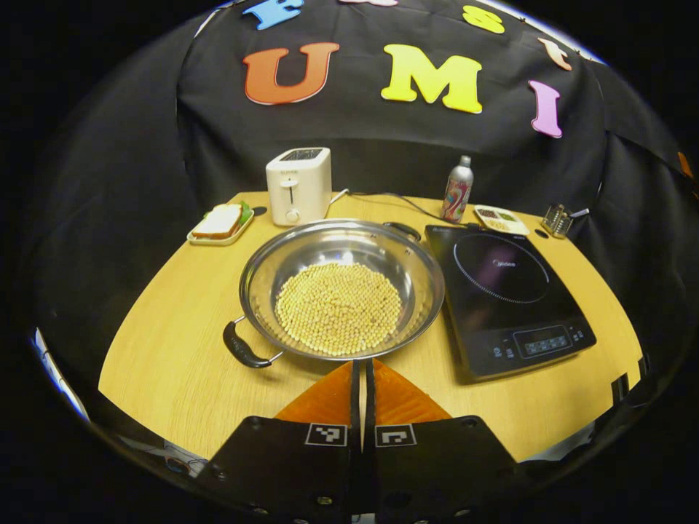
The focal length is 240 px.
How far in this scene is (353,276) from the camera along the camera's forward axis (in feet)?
1.162

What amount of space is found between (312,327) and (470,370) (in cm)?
19.2

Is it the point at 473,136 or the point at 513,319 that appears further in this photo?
the point at 473,136

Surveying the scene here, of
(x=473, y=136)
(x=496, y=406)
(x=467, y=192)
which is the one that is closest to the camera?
(x=496, y=406)

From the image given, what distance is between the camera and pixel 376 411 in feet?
0.271

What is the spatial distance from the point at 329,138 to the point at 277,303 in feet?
1.892

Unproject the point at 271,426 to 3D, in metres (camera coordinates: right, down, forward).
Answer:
(-0.032, 0.070, 0.064)

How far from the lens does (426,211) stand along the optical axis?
0.557 m

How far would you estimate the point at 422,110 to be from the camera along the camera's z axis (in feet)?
1.743

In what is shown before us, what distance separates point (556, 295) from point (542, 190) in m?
0.695

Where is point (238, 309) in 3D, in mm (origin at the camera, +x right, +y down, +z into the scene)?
(-159, 75, 299)

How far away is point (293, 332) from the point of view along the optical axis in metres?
0.262

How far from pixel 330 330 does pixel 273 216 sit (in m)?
0.326

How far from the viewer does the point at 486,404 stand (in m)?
0.177

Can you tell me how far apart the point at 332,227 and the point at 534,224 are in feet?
2.009

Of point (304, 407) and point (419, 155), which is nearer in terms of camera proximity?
point (304, 407)

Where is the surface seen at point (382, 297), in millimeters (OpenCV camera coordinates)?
(46, 56, 319)

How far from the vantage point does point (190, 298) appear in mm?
310

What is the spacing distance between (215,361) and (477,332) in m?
0.314

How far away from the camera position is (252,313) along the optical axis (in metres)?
0.228

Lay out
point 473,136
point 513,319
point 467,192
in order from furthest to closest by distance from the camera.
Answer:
point 473,136, point 467,192, point 513,319

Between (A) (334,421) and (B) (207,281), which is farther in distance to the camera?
(B) (207,281)

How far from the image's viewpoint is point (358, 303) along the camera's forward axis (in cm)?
31.1
